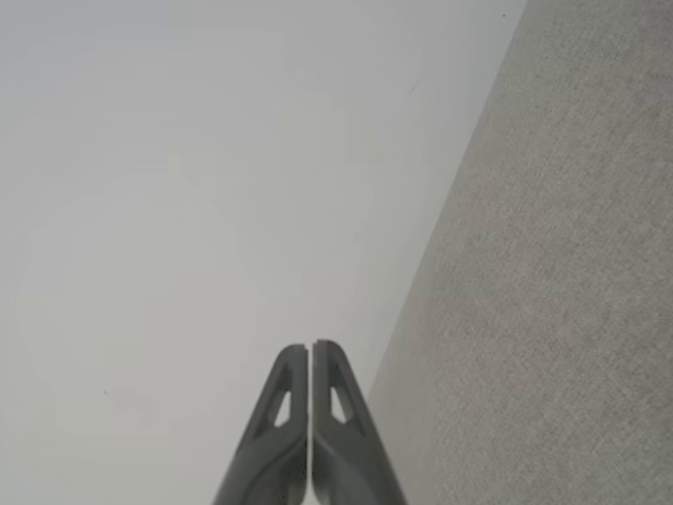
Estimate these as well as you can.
The spot at pixel <525, 227> lies at roughly 28.0 cm from the camera.
The spot at pixel <534, 405> lies at roughly 23.8 cm from the camera.
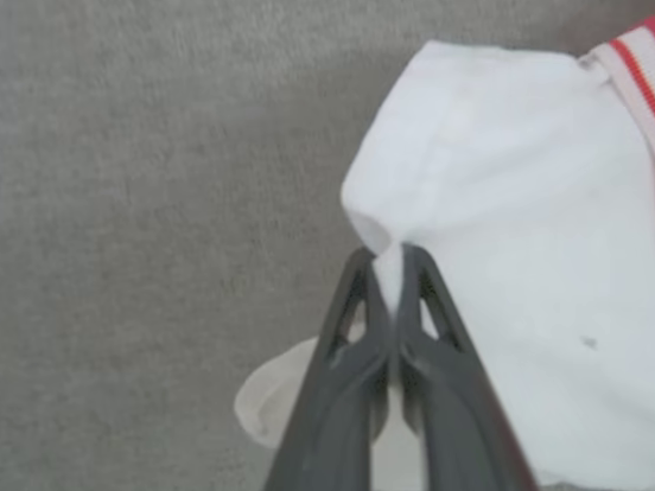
The spot at pixel <317, 198> lies at roughly 18.3 cm from the camera.
The spot at pixel <336, 228> lies at roughly 18.3 cm from the camera.
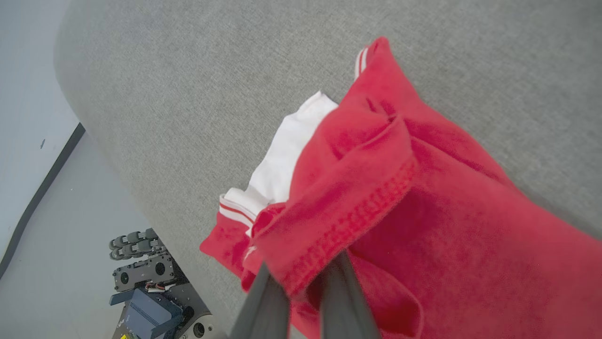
The spot at pixel <405, 107> lies at roughly 14.0 cm from the camera.
The spot at pixel <555, 78> lies at roughly 12.8 cm from the camera.
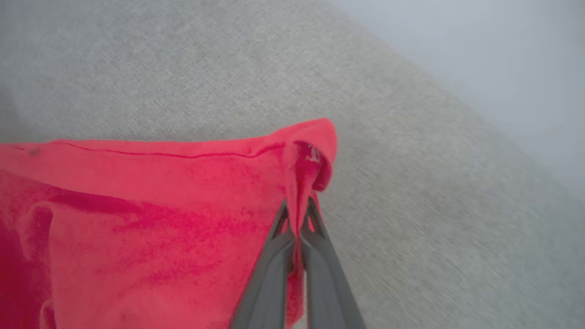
The spot at pixel <165, 315> lies at roughly 13.5 cm from the camera.
The spot at pixel <231, 140> lies at roughly 17.5 cm from the camera.
